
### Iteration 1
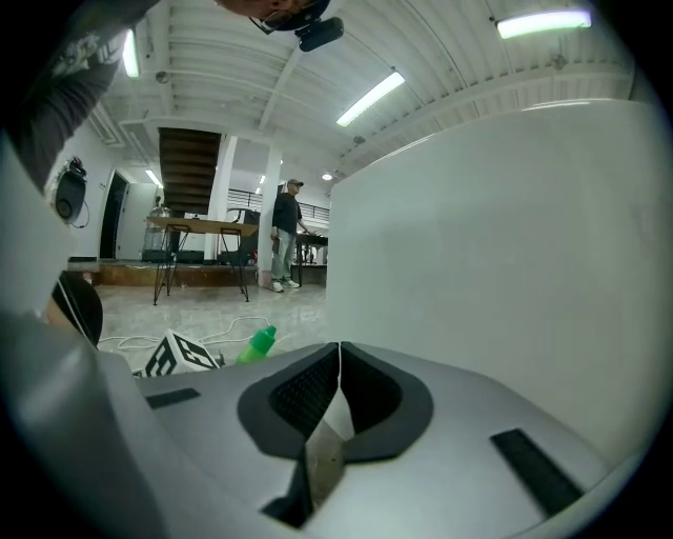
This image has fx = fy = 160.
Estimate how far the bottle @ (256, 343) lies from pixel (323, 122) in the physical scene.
11.4ft

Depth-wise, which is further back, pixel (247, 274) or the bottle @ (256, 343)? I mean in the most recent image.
pixel (247, 274)


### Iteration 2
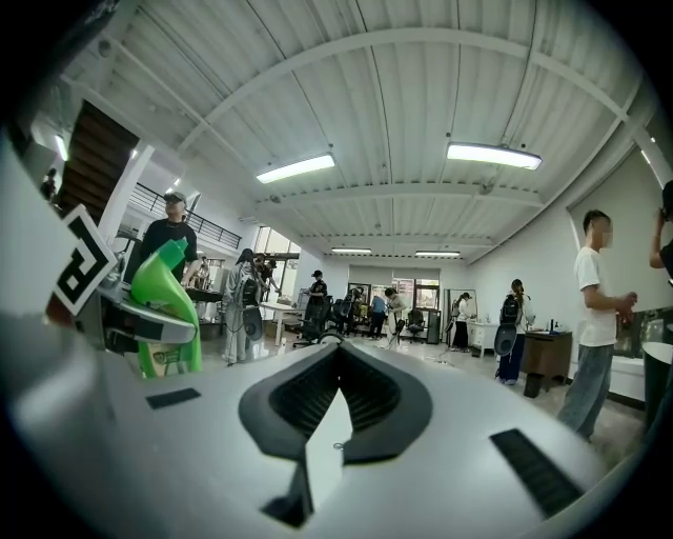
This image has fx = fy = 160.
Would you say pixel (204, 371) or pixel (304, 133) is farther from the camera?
pixel (304, 133)

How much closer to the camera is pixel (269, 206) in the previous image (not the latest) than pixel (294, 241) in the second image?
7.4ft

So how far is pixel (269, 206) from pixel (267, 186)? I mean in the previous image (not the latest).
1.2ft

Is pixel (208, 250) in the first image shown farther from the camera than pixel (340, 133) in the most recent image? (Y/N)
Y

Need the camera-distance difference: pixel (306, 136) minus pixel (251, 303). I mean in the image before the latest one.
4.2ft

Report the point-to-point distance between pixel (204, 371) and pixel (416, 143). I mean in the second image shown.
12.2ft

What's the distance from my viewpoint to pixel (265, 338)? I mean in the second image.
10.6ft

